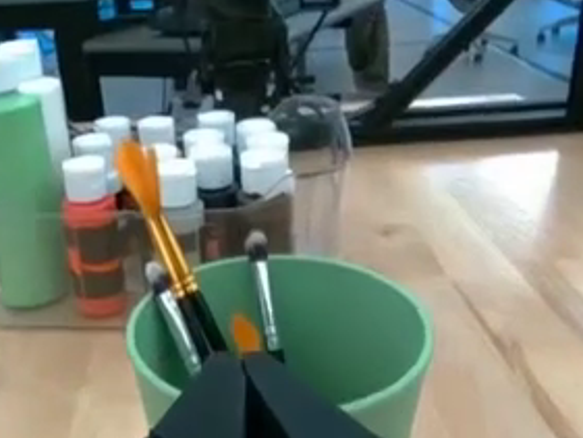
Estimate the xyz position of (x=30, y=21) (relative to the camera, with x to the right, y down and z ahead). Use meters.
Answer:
(-0.470, -0.356, 1.168)

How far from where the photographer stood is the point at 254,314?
0.764 ft

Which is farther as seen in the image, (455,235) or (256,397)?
(455,235)

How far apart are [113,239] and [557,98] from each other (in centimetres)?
57.9

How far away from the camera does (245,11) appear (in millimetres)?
520

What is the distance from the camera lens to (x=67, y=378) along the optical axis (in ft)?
1.216

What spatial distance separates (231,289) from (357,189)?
417 mm

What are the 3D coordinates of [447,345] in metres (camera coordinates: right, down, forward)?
(0.088, 0.074, 0.407)

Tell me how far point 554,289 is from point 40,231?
33.4 cm

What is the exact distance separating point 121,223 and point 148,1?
8.98 inches

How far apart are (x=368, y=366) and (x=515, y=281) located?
0.281 meters

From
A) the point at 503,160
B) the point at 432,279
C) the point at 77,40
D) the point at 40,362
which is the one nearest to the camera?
the point at 40,362

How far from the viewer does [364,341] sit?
22.6 centimetres

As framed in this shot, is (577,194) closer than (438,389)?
No

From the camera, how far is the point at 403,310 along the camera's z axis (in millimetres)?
211

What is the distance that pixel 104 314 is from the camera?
16.56 inches

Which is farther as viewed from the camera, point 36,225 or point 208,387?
point 36,225

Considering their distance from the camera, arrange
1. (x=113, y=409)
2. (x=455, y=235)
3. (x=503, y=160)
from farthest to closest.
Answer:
(x=503, y=160) > (x=455, y=235) > (x=113, y=409)

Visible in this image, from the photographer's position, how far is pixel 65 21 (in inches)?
45.35

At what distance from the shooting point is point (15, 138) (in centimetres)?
39.4

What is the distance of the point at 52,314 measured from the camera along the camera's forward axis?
1.370 ft

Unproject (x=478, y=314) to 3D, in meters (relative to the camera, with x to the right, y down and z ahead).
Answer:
(0.113, 0.060, 0.439)

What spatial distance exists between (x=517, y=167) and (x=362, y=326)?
1.652ft
